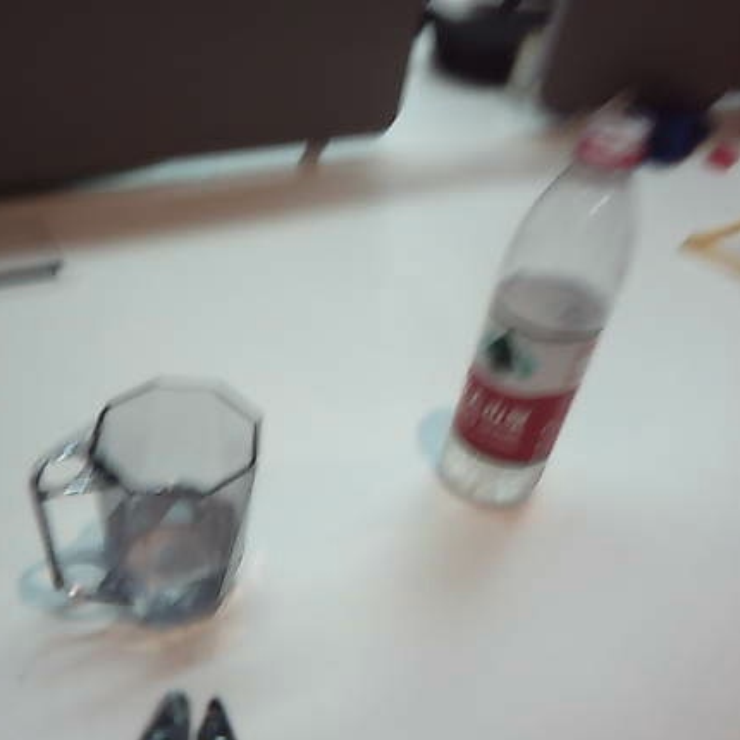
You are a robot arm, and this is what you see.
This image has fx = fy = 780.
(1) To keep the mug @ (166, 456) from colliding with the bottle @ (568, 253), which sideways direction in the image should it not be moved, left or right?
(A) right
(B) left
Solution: A
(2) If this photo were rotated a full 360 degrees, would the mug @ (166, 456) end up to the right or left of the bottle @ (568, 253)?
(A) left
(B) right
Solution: A
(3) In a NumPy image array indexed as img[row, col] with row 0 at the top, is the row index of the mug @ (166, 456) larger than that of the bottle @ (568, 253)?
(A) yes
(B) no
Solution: A
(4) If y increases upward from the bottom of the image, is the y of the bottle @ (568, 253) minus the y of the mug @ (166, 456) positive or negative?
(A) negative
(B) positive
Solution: B
